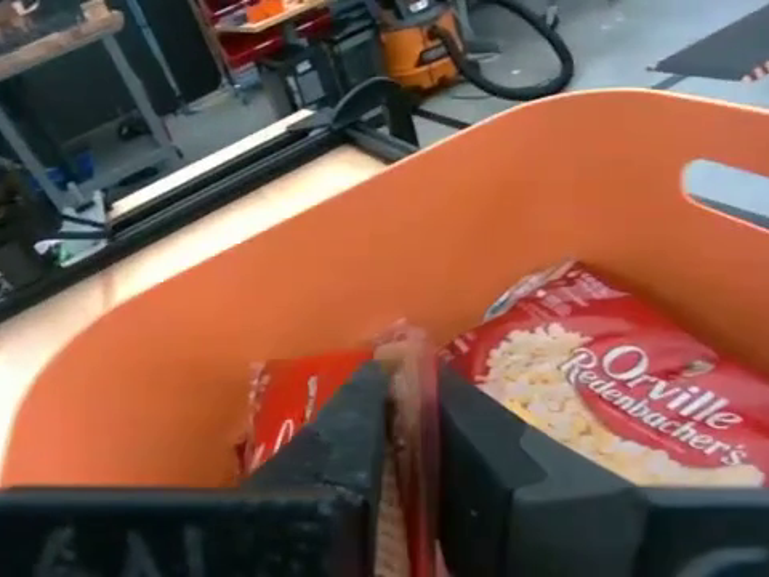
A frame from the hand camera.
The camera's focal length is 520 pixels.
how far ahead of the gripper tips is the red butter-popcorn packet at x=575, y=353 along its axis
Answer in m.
The approach depth from the fingertips to the red butter-popcorn packet at x=575, y=353 is about 0.097 meters.

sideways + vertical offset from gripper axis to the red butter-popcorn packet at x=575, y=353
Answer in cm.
In the gripper frame, pointing the fingers straight at the red butter-popcorn packet at x=575, y=353 calls for a shift of 8.6 centimeters right and 4.4 centimeters down.

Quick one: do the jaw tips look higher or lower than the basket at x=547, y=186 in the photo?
In the photo, the jaw tips appear lower than the basket at x=547, y=186.

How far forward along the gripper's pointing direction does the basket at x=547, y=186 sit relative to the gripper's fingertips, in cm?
The gripper's remaining advance to be level with the basket at x=547, y=186 is 17.2 centimeters.

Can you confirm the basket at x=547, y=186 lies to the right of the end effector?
yep

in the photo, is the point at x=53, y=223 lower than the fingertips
Nope.

